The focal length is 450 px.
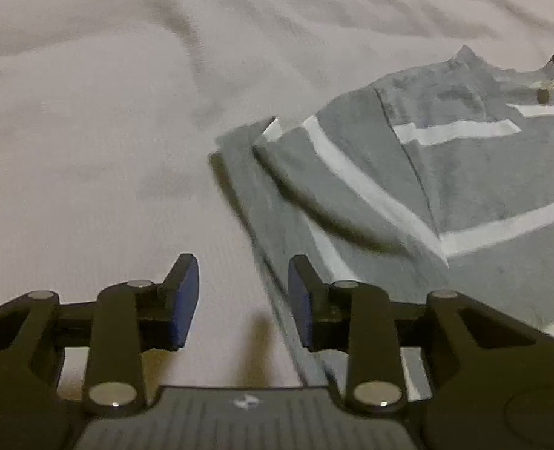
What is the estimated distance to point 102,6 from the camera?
9.69 inches

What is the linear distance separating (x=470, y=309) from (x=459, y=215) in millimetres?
178

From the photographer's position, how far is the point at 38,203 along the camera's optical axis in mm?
194

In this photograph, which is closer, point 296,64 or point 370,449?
point 370,449

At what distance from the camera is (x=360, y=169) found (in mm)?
247

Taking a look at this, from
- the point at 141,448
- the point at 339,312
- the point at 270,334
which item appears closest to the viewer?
the point at 141,448

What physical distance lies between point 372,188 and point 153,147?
118 millimetres

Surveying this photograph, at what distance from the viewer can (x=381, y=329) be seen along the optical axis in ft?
0.280

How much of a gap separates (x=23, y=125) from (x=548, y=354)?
0.239m

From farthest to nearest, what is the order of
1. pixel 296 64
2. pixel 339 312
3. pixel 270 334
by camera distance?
pixel 296 64
pixel 270 334
pixel 339 312

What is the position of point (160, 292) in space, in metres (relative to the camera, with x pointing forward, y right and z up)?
(0.105, -0.027, -0.016)

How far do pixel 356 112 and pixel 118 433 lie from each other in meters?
0.240

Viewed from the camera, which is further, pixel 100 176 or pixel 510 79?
pixel 510 79

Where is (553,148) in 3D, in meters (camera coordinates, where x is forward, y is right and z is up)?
(0.311, 0.222, 0.054)

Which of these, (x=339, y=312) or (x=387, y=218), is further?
(x=387, y=218)

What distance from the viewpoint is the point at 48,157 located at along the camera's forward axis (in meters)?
0.204

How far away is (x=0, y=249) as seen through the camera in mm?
180

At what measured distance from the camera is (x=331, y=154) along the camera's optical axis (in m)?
0.245

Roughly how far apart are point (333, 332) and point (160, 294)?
4.1cm

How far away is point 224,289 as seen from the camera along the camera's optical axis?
200 mm

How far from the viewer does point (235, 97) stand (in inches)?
9.74

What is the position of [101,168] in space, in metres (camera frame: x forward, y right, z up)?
(0.209, -0.086, 0.026)

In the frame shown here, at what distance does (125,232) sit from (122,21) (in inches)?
5.45
